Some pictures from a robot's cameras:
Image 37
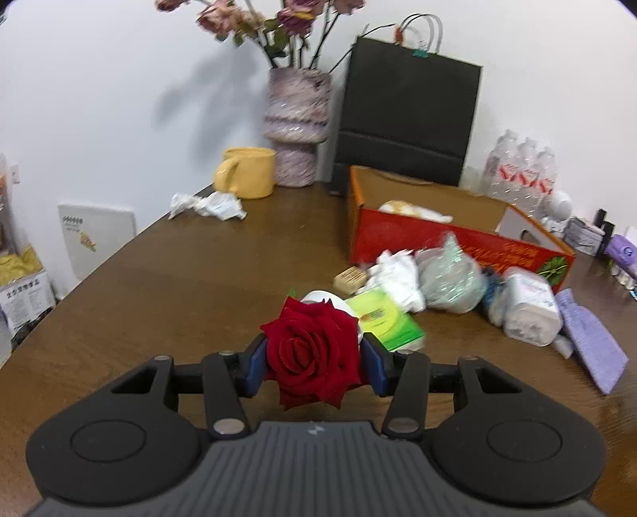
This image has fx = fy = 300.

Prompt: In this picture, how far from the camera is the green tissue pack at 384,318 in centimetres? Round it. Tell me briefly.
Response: 22 centimeters, roughly.

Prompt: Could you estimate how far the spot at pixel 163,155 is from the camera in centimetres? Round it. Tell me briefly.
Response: It's 69 centimeters away.

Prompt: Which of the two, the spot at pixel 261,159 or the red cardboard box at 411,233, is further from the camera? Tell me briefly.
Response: It's the spot at pixel 261,159.

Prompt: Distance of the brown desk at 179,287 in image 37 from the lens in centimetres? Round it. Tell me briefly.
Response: The brown desk at 179,287 in image 37 sits about 27 centimeters away.

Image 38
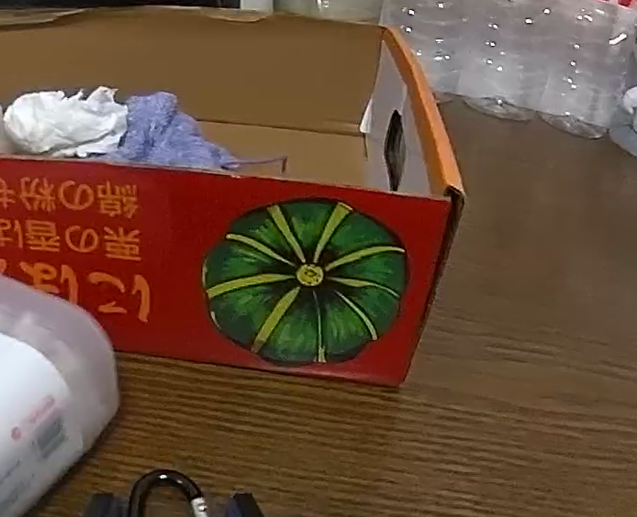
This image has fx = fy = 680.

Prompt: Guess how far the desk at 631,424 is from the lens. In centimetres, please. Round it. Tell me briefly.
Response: It's about 23 centimeters away.

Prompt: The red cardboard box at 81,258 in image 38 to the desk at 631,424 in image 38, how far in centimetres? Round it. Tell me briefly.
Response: Close to 20 centimeters.

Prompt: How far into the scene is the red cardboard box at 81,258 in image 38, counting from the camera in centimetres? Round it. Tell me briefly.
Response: 20 centimeters from the camera.

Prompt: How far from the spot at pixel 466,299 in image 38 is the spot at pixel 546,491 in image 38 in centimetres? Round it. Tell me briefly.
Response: My estimate is 10 centimeters.

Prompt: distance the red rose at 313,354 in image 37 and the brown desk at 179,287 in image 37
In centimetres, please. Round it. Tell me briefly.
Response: About 20 centimeters, straight-line.

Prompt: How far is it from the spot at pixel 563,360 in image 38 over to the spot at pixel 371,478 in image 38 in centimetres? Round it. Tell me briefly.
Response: Approximately 11 centimeters.

